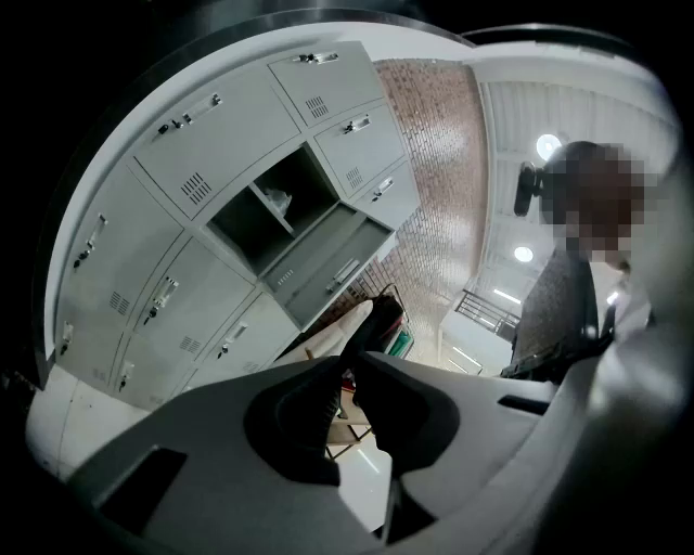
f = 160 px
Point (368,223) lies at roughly 55 centimetres from the camera.
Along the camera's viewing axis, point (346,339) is 116 centimetres out.
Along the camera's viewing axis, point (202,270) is 41 centimetres out.
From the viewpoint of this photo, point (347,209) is 59 centimetres away.
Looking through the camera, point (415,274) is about 207 centimetres away.
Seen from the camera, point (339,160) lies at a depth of 53 centimetres.
